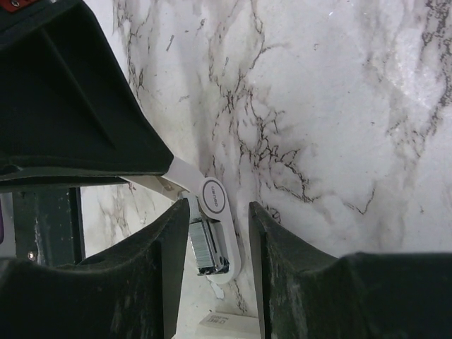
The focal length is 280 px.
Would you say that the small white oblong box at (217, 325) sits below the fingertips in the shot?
Yes.
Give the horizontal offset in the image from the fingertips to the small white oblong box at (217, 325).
Just about 0.1 centimeters to the left.
